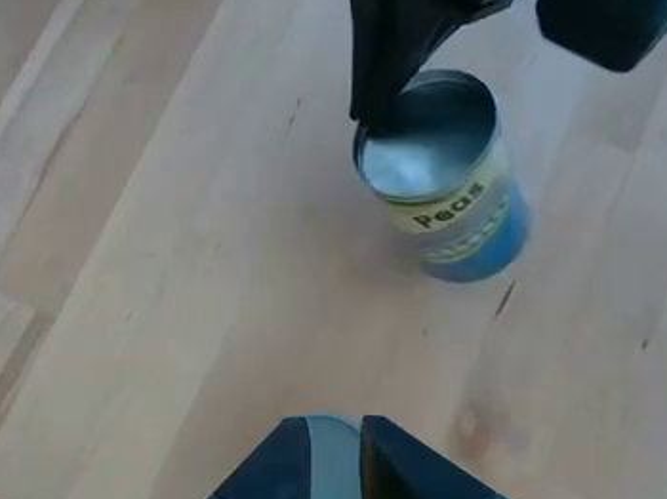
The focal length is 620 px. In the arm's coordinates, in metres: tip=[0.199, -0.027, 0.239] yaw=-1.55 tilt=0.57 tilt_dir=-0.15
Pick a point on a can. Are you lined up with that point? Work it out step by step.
Can: at (433, 166)
Where the gripper would land: (245, 464)
Offset right in the image ~ 0.081 m
Offset up in the image ~ 0.134 m
Image right, in the arm's axes = (cos(yaw), sin(yaw)) = (cos(-1.55), sin(-1.55)) = (0.021, -1.000)
Image up, in the arm's axes = (-sin(yaw), cos(yaw)) = (1.000, 0.021)
Move = offset right * image right + offset up * image up = 0.081 * (0.021, -1.000) + 0.134 * (1.000, 0.021) = (0.136, -0.078) m
Goal = tip + move = (0.199, -0.027) + (0.136, -0.078) = (0.335, -0.105) m
Length of the move = sqrt(0.136**2 + (-0.078)**2) = 0.157 m
Lined up (within 0.02 m)? 0.157 >= 0.02, so no
